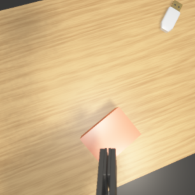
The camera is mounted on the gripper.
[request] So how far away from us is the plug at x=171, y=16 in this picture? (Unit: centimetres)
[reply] Looks like 24.2 centimetres.
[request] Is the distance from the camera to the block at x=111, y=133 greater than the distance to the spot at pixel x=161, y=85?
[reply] no
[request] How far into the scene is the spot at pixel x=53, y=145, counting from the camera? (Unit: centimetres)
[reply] I'd estimate 23.4 centimetres.
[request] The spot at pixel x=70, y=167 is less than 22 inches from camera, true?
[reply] yes
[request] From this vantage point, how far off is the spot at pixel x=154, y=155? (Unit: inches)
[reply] Around 9.3 inches.
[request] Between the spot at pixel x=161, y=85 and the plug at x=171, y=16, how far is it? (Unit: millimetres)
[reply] I'd say 82 millimetres.
